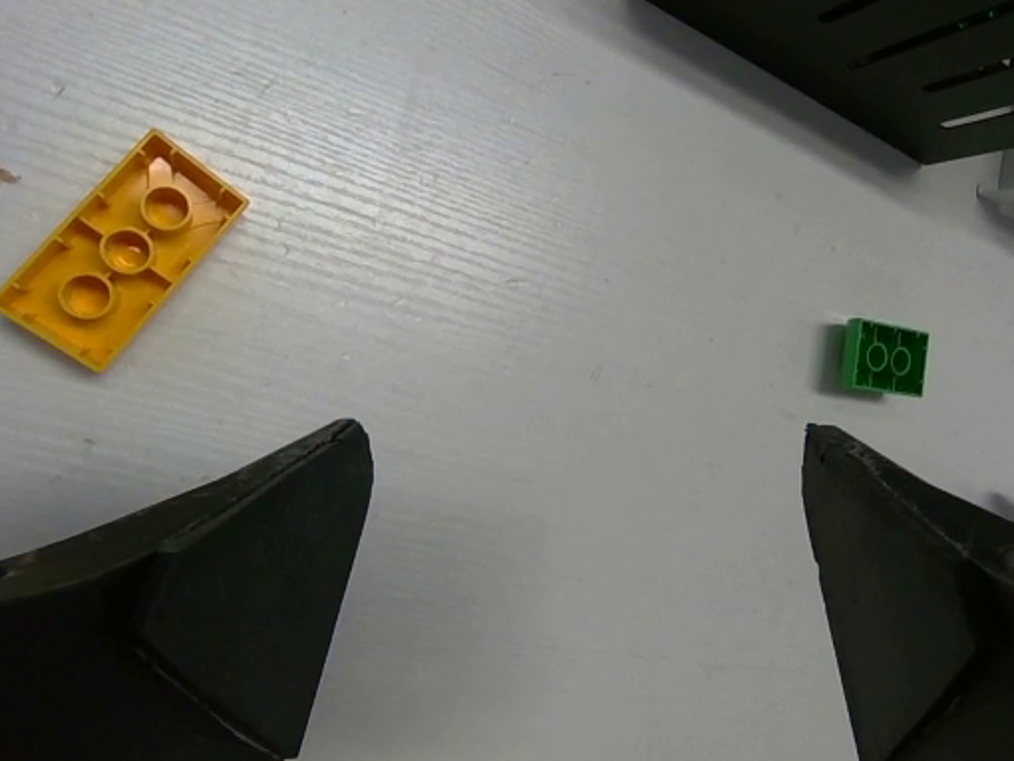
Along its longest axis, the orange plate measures 63 millimeters.
